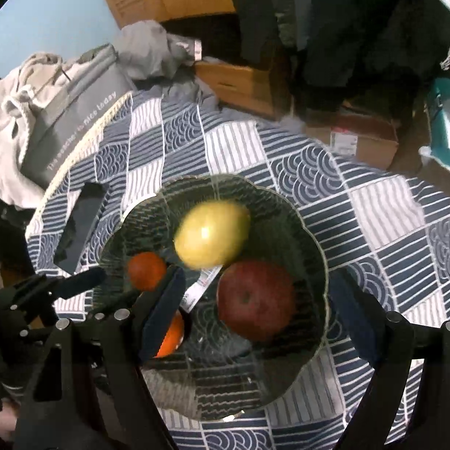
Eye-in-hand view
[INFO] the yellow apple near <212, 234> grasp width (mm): 70
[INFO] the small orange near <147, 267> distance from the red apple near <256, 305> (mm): 126
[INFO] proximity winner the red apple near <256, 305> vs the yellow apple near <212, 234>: red apple
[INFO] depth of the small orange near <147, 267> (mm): 211
